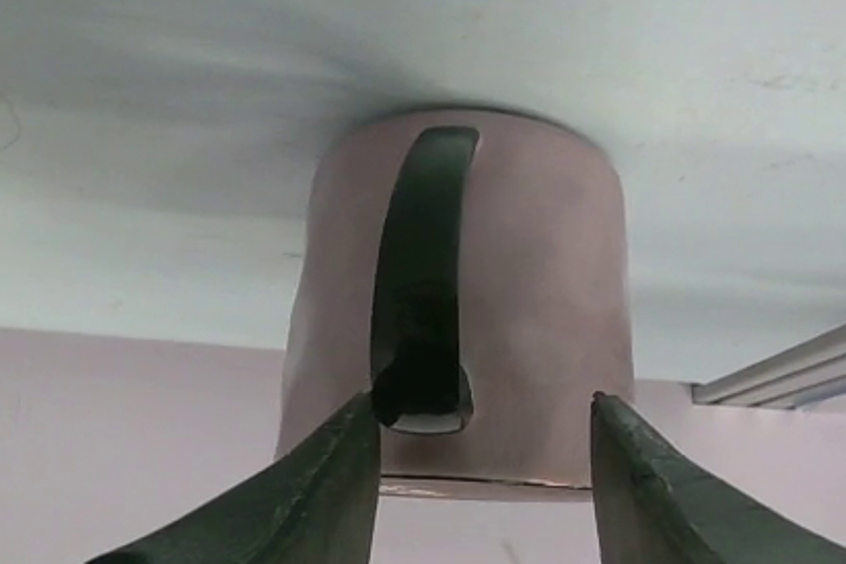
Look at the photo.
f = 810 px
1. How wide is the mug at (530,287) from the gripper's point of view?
about 77 mm
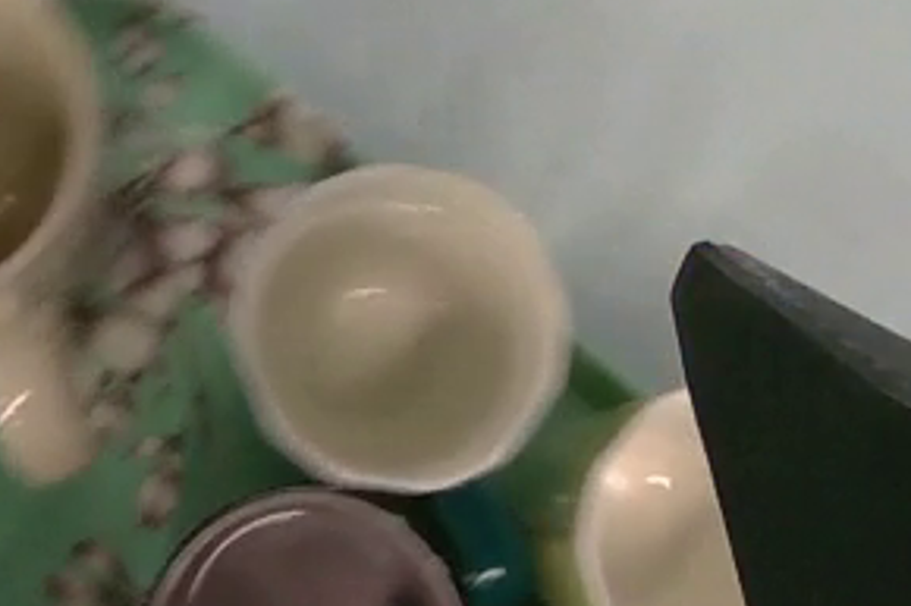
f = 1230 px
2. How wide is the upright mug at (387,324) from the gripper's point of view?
about 84 mm
